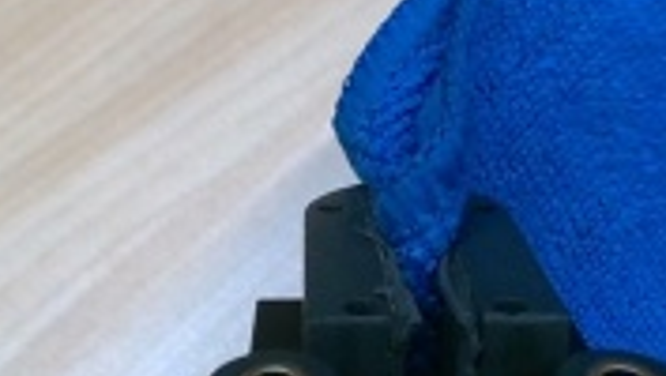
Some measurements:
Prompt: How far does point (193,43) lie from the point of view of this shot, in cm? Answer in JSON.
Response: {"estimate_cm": 20.5}

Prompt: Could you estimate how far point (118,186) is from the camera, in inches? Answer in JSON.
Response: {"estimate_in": 7.3}

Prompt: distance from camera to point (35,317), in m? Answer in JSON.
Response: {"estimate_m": 0.170}

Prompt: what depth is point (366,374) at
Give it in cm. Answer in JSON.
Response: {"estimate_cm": 8.1}

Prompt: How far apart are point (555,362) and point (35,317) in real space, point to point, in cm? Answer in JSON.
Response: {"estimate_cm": 12.5}

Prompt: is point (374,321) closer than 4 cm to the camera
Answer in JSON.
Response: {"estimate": false}

